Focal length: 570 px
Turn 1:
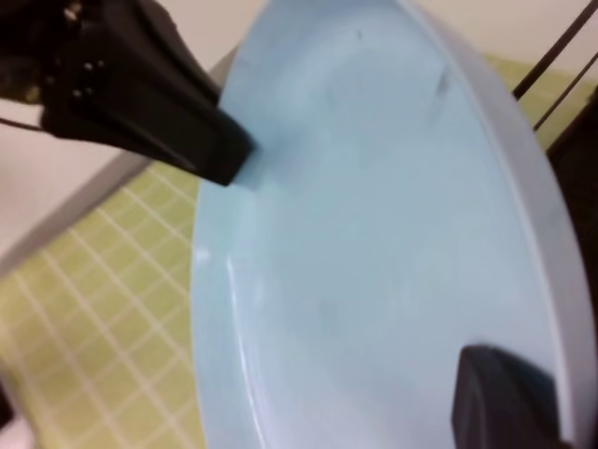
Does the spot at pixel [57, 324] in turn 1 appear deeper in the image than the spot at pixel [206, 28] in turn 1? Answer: No.
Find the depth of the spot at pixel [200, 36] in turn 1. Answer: It's 86.8 centimetres away.
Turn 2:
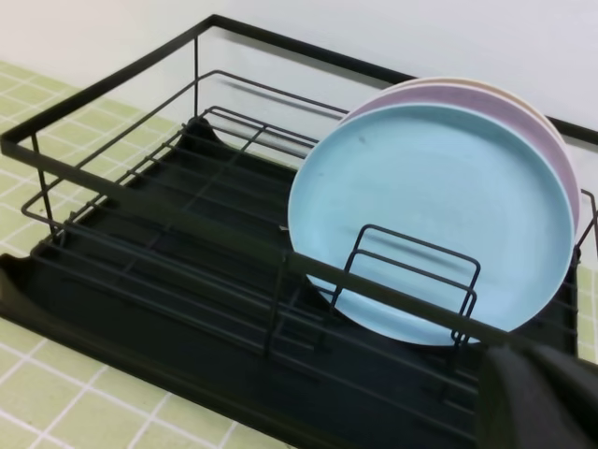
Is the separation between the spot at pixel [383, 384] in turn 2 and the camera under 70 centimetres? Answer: Yes.
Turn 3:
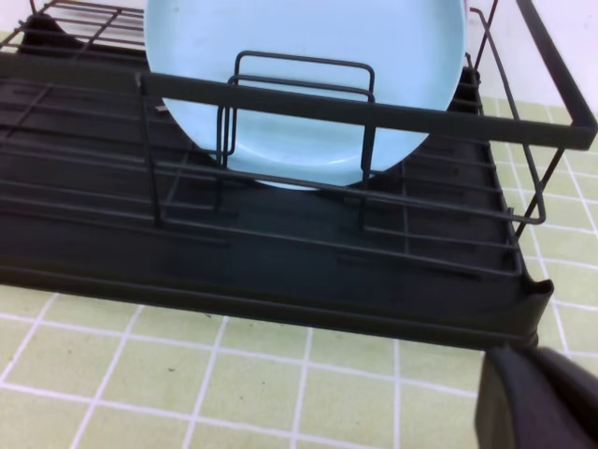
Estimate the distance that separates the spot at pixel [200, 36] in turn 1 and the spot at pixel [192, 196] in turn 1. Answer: Best guess: 33.5 centimetres.
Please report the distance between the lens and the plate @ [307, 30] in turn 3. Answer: Maybe 35.9 centimetres.
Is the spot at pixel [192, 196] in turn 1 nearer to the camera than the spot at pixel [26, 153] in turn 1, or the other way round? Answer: The spot at pixel [192, 196] in turn 1 is closer.
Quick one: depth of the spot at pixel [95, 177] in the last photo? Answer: Depth: 38.5 centimetres.
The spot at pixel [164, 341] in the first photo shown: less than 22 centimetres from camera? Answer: No.
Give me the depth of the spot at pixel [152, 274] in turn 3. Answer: I'd say 32.4 centimetres.
